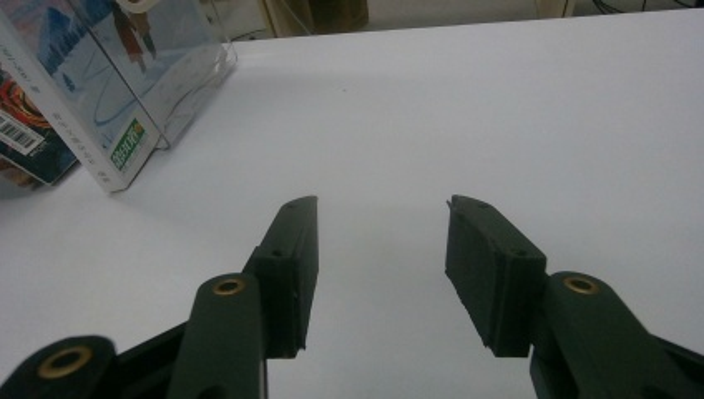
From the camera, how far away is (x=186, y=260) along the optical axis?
0.220 m

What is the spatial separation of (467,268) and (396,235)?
0.385 feet

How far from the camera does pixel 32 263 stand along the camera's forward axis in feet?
0.797

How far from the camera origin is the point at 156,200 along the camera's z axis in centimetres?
26.3

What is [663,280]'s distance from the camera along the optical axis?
162 mm

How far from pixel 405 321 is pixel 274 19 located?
5.631 ft

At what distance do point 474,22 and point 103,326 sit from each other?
1.955 m

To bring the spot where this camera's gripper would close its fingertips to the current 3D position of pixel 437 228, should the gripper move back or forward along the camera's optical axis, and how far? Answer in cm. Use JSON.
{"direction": "forward", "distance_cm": 9.0}

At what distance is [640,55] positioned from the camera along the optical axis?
10.81 inches

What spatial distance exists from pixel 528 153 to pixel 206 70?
0.303m

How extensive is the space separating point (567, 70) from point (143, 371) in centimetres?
32.4

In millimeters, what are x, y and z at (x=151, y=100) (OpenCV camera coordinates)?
(-164, -82, 296)

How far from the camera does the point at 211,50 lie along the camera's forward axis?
0.359m

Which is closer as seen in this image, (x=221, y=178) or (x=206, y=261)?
(x=206, y=261)

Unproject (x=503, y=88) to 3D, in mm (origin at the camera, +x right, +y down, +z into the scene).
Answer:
(117, -86, 277)

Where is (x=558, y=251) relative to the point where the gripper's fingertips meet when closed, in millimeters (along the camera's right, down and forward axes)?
(95, 19, 68)

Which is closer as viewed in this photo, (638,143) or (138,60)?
(638,143)

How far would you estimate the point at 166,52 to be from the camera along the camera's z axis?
30.4 centimetres

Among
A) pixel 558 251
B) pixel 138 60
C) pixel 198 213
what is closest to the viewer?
pixel 558 251

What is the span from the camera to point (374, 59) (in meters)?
0.341

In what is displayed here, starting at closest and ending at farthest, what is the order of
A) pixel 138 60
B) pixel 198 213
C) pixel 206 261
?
pixel 206 261 < pixel 198 213 < pixel 138 60

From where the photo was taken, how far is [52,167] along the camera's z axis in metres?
0.304

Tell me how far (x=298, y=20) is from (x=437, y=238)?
1801 millimetres

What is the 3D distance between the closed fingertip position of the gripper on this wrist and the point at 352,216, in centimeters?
10.7

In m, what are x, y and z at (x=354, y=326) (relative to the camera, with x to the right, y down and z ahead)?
(0.001, 0.061, 0.174)

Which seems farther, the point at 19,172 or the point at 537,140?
the point at 19,172

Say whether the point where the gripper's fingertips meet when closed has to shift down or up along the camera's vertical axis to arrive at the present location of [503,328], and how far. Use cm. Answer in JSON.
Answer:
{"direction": "down", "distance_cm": 2.0}
